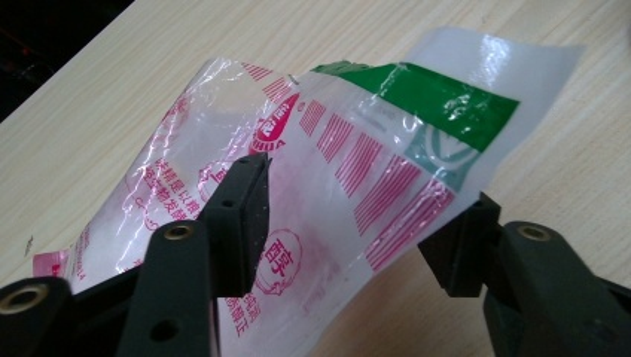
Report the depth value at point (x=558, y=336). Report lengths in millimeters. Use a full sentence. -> In this image, the depth of point (x=558, y=336) is roughly 44 mm.
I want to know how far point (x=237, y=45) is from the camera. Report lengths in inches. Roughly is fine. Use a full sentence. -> Point (x=237, y=45) sits 9 in from the camera.
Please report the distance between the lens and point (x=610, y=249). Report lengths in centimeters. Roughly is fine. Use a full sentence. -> The estimated depth of point (x=610, y=249) from the camera is 10 cm.
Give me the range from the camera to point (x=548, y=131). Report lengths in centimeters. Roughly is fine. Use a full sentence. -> In this image, the depth of point (x=548, y=131) is roughly 12 cm.
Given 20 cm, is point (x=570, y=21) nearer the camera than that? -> yep
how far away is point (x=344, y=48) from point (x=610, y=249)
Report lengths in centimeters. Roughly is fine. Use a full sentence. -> The segment joining point (x=610, y=249) and point (x=344, y=48) has a length of 15 cm.
